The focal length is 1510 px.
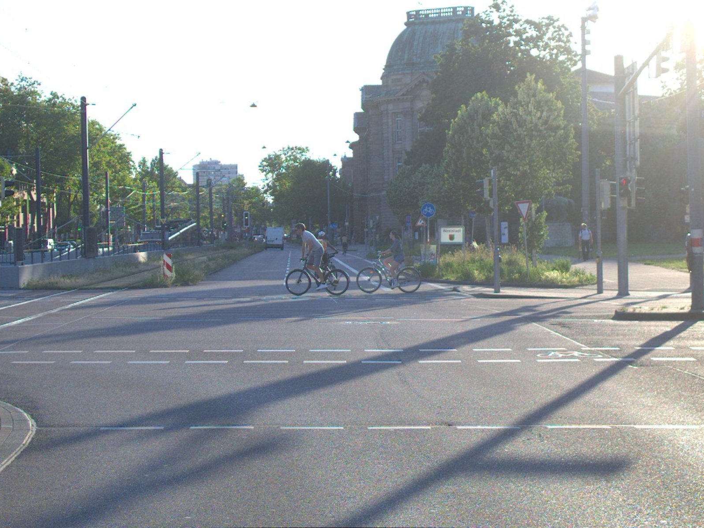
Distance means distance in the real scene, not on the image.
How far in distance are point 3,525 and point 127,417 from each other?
4.68 m

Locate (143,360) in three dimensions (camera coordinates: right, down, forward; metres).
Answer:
(-2.58, 1.18, 18.57)

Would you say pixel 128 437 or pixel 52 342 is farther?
pixel 52 342

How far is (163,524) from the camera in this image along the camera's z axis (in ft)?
26.4

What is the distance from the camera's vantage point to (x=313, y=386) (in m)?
15.3

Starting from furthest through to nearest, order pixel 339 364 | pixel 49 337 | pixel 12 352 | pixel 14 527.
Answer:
pixel 49 337
pixel 12 352
pixel 339 364
pixel 14 527

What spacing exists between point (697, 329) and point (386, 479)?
50.6 feet

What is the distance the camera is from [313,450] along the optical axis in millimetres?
10833

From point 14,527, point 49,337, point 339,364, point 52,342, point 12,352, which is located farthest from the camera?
point 49,337

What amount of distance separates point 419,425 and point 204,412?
196 cm

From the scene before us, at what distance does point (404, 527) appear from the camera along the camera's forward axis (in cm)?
800

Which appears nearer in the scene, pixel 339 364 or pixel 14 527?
pixel 14 527

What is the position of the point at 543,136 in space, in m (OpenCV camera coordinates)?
(7.29, -4.83, 57.42)

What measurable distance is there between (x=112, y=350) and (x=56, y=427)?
26.4 feet

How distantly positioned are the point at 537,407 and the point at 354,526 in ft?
19.1

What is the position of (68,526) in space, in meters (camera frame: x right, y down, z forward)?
(-1.50, 1.38, 7.98)

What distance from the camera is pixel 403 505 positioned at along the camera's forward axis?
8.65 meters

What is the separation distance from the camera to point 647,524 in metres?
8.14

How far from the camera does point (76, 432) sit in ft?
39.1

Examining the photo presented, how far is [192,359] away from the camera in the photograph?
61.2 feet

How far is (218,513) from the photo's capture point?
834 cm

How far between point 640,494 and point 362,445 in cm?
260

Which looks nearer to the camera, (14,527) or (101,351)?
(14,527)
